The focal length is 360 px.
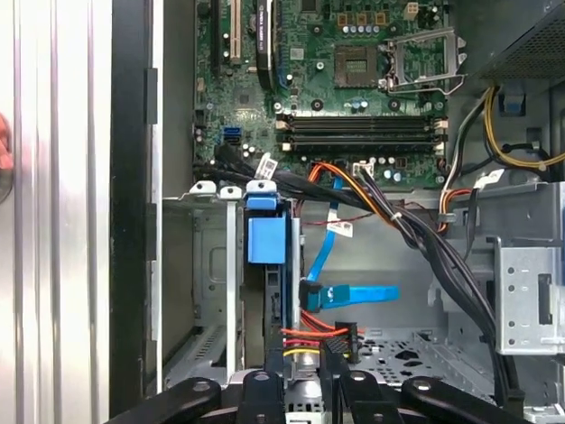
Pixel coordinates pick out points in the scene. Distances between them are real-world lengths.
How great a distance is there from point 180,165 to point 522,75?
1.007 ft

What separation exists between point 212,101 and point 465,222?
0.845 ft

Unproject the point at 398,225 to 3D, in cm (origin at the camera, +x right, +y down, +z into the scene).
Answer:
(9.3, 1.1, 28.9)

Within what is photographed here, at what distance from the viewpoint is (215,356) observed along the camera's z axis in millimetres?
259

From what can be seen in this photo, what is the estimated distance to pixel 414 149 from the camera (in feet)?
1.108

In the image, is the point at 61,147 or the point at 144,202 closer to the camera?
the point at 144,202

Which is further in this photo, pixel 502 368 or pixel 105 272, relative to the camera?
pixel 105 272

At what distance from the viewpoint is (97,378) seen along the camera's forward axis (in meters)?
0.371

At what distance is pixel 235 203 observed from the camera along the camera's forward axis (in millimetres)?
212

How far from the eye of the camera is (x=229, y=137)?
0.346 metres

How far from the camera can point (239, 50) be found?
34.1 centimetres

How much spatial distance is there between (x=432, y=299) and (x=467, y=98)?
20.4 cm

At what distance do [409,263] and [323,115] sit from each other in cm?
17.2

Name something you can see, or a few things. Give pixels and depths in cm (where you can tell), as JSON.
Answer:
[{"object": "disk", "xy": [274, 308], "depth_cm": 21.2}, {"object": "blue flat wire", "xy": [354, 294]}]

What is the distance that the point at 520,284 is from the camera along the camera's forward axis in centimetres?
20.1

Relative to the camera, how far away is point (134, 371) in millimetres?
191

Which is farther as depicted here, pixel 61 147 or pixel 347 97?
pixel 61 147

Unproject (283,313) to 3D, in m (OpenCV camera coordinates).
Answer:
(0.001, 0.061, 0.215)
